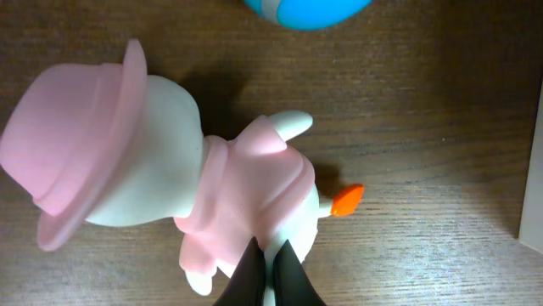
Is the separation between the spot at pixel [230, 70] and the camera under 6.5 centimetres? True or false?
false
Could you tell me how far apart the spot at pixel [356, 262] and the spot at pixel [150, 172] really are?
11.2 centimetres
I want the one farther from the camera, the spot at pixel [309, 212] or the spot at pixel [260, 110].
the spot at pixel [260, 110]
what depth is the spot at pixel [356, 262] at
14.2 centimetres
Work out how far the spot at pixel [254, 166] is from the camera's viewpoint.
9.1 centimetres
